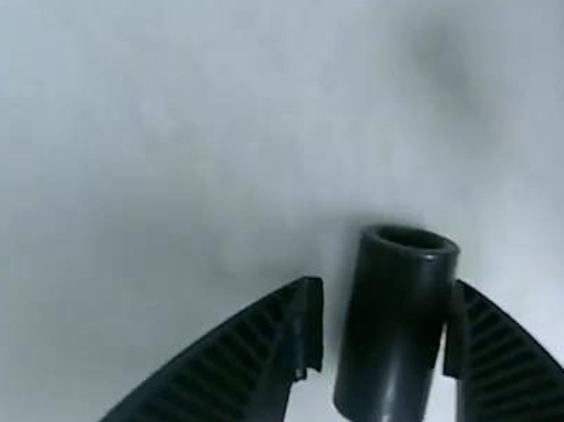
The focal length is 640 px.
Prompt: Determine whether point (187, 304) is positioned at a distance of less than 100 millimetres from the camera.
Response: no

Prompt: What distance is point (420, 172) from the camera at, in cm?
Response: I'd estimate 11.7 centimetres.

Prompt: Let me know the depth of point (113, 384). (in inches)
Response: 5.2 inches from the camera.

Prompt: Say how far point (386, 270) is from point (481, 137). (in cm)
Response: roughly 3.1 centimetres

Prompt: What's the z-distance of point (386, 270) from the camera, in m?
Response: 0.108 metres.

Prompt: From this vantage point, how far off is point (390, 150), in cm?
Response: Depth: 11.6 centimetres.

